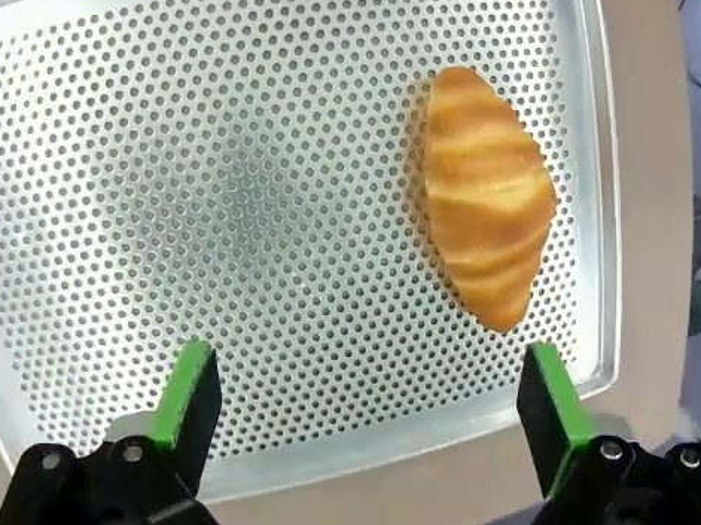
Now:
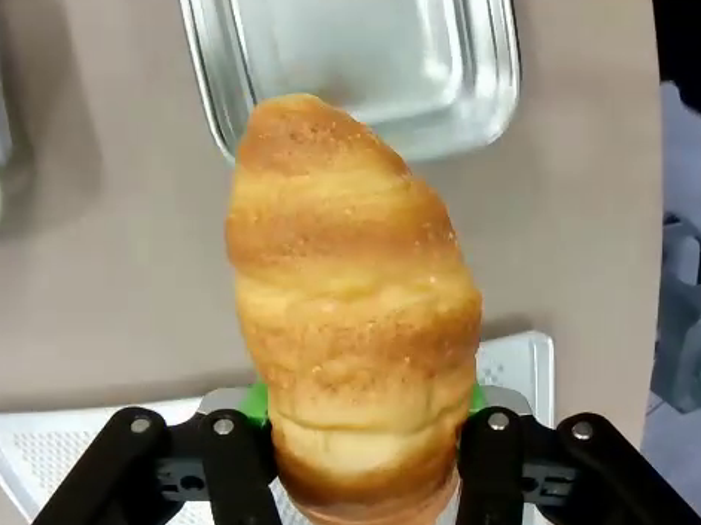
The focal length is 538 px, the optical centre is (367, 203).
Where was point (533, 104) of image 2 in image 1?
out of view
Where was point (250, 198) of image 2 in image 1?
moved
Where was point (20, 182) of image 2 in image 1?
out of view
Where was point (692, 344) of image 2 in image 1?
hidden
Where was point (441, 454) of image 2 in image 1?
on the gripper
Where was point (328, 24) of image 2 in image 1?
out of view
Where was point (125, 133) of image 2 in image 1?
out of view
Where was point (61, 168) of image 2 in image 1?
out of view
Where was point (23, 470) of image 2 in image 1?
out of view
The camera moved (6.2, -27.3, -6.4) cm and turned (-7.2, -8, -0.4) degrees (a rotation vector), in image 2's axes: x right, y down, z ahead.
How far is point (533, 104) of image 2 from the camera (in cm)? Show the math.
Same point in image 1: out of view, so can't triangulate
Depth ≈ 27.2 cm
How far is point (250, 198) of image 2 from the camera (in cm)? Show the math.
Same point in image 1: it moved, so can't triangulate
Depth ≈ 9.9 cm
